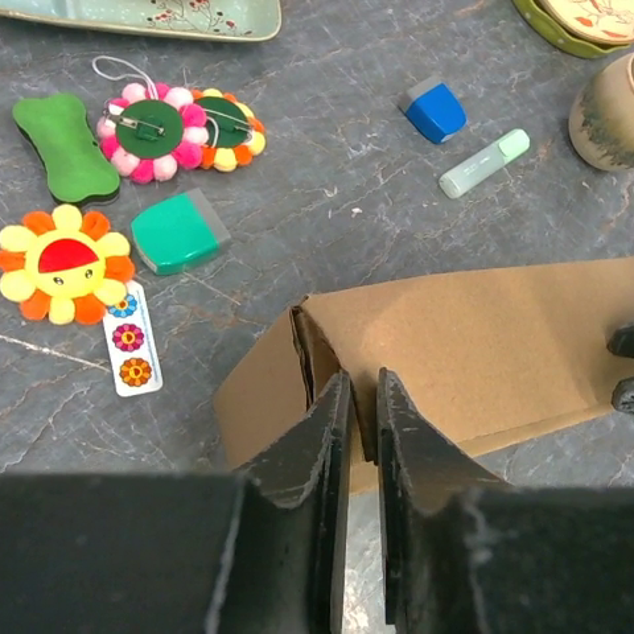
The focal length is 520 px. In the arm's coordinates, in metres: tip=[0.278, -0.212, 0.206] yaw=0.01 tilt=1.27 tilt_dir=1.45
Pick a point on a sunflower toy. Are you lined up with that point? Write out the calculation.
Sunflower toy: at (66, 267)
Spot straight below the gripper: (359, 385)
Error right in the image: about -0.112 m
Error up in the image: about 0.094 m
Image right, in the arm's axes = (cos(yaw), sin(yaw)) = (cos(0.01), sin(0.01)) = (1.000, 0.010)
Image up, in the arm's axes = (-sin(yaw), cos(yaw)) = (-0.010, 1.000)
Move = error right * image right + error up * image up = -0.112 * (1.000, 0.010) + 0.094 * (-0.010, 1.000) = (-0.113, 0.093) m
Target = tip + move = (0.278, -0.212) + (-0.113, 0.093) = (0.165, -0.119) m
Distance to move = sqrt((-0.113)^2 + 0.093^2) = 0.146 m
Lined up (within 0.02 m)? 0.146 >= 0.02, so no
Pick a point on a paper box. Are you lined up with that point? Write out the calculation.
Paper box: at (498, 353)
Spot straight below the gripper: (359, 385)
Error right in the image: about 0.056 m
Error up in the image: about 0.018 m
Image right, in the arm's axes = (cos(yaw), sin(yaw)) = (cos(0.01), sin(0.01)) = (1.000, 0.010)
Image up, in the arm's axes = (-sin(yaw), cos(yaw)) = (-0.010, 1.000)
Move = error right * image right + error up * image up = 0.056 * (1.000, 0.010) + 0.018 * (-0.010, 1.000) = (0.056, 0.019) m
Target = tip + move = (0.278, -0.212) + (0.056, 0.019) = (0.334, -0.193) m
Distance to move = sqrt(0.056^2 + 0.019^2) = 0.059 m
Lined up (within 0.02 m)? 0.059 >= 0.02, so no
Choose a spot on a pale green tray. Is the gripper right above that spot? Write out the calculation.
Pale green tray: at (222, 20)
Spot straight below the gripper: (359, 385)
Error right in the image: about -0.049 m
Error up in the image: about 0.321 m
Image right, in the arm's axes = (cos(yaw), sin(yaw)) = (cos(0.01), sin(0.01)) = (1.000, 0.010)
Image up, in the arm's axes = (-sin(yaw), cos(yaw)) = (-0.010, 1.000)
Move = error right * image right + error up * image up = -0.049 * (1.000, 0.010) + 0.321 * (-0.010, 1.000) = (-0.052, 0.321) m
Target = tip + move = (0.278, -0.212) + (-0.052, 0.321) = (0.226, 0.109) m
Distance to move = sqrt((-0.052)^2 + 0.321^2) = 0.325 m
Lined up (within 0.02 m)? 0.325 >= 0.02, so no
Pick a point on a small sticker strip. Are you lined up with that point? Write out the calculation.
Small sticker strip: at (128, 333)
Spot straight below the gripper: (359, 385)
Error right in the image: about -0.076 m
Error up in the image: about 0.067 m
Image right, in the arm's axes = (cos(yaw), sin(yaw)) = (cos(0.01), sin(0.01)) = (1.000, 0.010)
Image up, in the arm's axes = (-sin(yaw), cos(yaw)) = (-0.010, 1.000)
Move = error right * image right + error up * image up = -0.076 * (1.000, 0.010) + 0.067 * (-0.010, 1.000) = (-0.077, 0.066) m
Target = tip + move = (0.278, -0.212) + (-0.077, 0.066) = (0.201, -0.146) m
Distance to move = sqrt((-0.077)^2 + 0.066^2) = 0.101 m
Lined up (within 0.02 m)? 0.101 >= 0.02, so no
